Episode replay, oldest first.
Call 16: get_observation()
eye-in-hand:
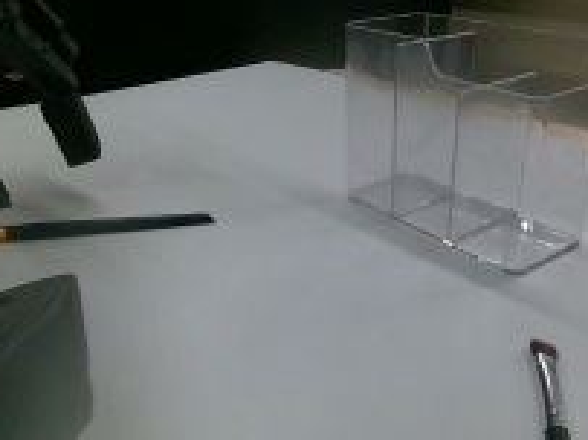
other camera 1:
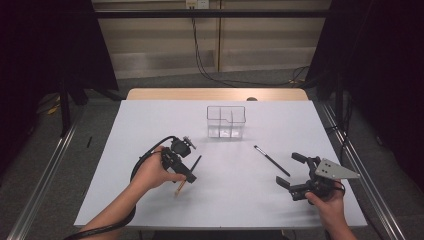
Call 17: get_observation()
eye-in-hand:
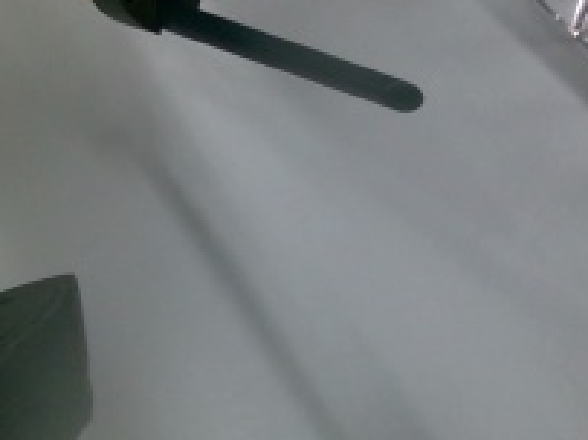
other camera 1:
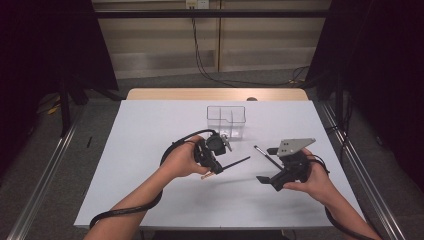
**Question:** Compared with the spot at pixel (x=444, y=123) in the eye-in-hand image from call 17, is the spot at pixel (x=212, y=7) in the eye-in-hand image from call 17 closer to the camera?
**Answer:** no

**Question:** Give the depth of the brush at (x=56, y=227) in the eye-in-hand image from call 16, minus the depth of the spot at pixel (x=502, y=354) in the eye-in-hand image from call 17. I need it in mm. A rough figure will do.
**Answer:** 170

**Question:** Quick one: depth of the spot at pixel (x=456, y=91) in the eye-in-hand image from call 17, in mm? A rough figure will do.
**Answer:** 239

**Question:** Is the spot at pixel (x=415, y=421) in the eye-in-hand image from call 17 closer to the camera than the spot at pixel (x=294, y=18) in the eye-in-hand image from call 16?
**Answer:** yes

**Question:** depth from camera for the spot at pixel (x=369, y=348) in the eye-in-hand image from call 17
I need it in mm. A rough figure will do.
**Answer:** 178

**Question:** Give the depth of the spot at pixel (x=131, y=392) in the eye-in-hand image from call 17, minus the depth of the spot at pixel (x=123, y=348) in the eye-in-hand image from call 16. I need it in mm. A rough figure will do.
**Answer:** -78

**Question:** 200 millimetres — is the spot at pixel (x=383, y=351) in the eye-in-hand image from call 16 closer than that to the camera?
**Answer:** no

